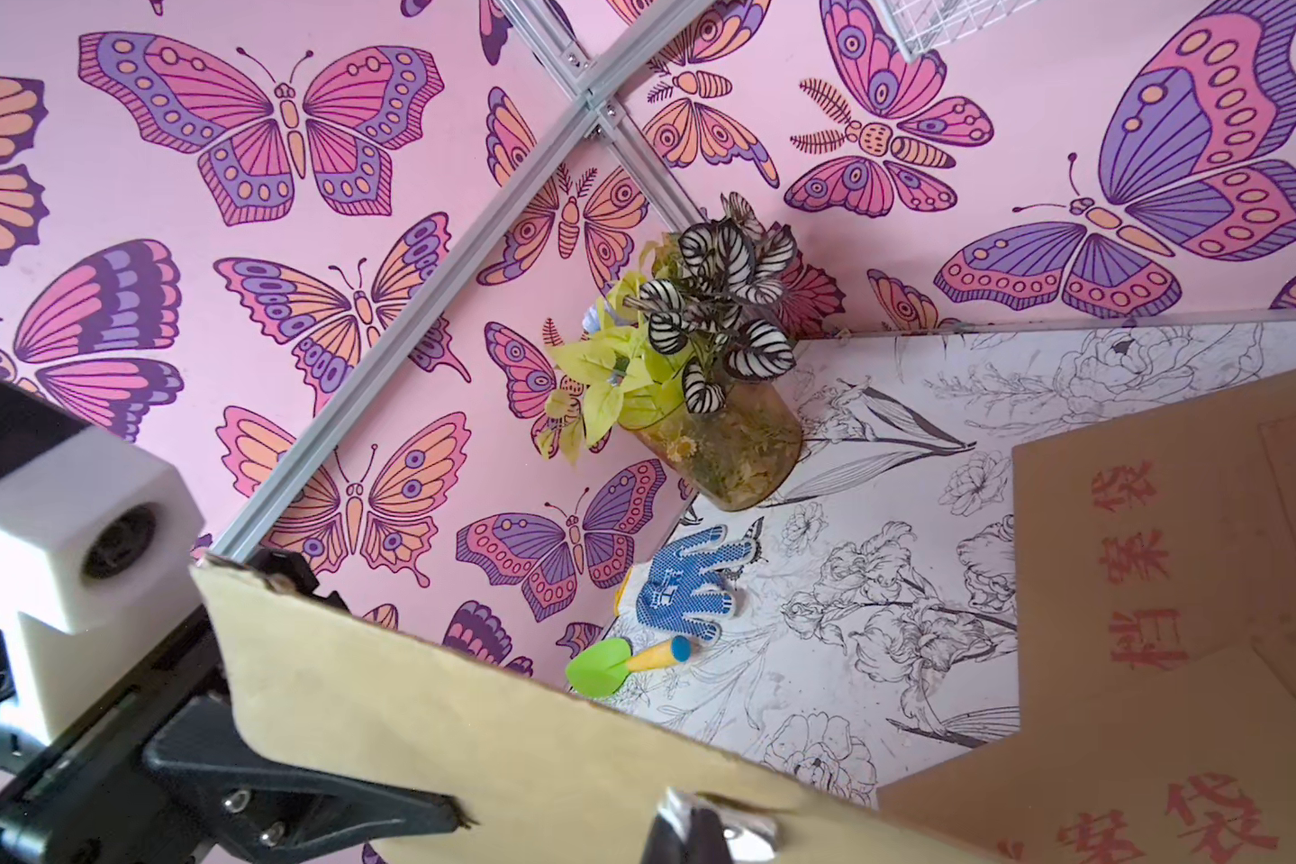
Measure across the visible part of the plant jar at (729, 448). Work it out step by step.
Physical size ≈ 14.8 cm
Edges: (680, 474), (794, 414)
Size in pixels = √((794 - 680)² + (474 - 414)²) = 129 px
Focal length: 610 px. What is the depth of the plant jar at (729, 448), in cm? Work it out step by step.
Distance = focal length · physical size / size in pixels = 610 · 14.8 / 129 = 70.0 cm
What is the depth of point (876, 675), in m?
0.496
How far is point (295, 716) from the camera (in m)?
0.145
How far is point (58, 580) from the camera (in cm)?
12.7
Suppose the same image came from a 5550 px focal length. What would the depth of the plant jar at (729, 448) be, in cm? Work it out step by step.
Distance = focal length · physical size / size in pixels = 5550 · 14.8 / 129 = 636.7 cm
